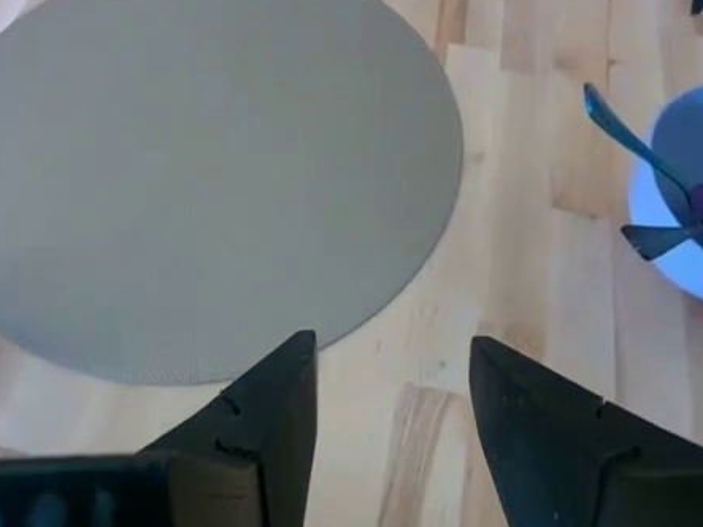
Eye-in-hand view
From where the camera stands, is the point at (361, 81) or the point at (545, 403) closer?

The point at (545, 403)

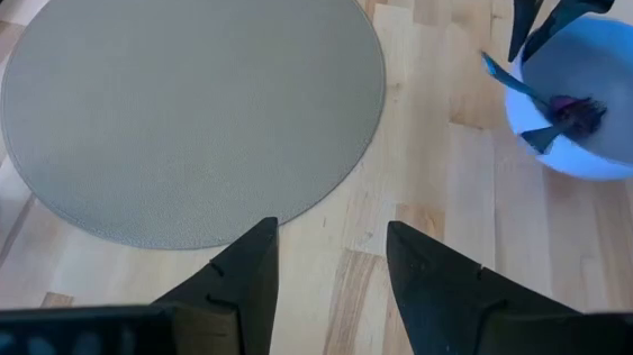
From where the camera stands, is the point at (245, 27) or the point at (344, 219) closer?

The point at (344, 219)

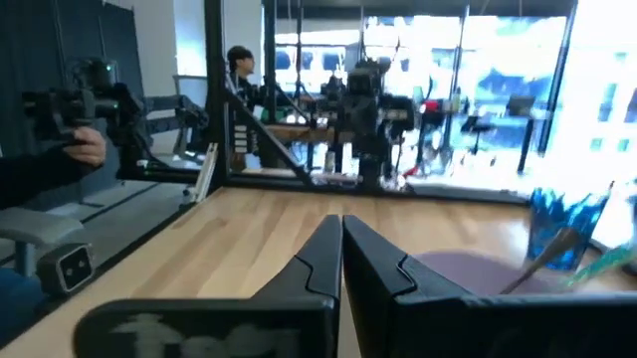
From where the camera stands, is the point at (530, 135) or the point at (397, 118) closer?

The point at (397, 118)

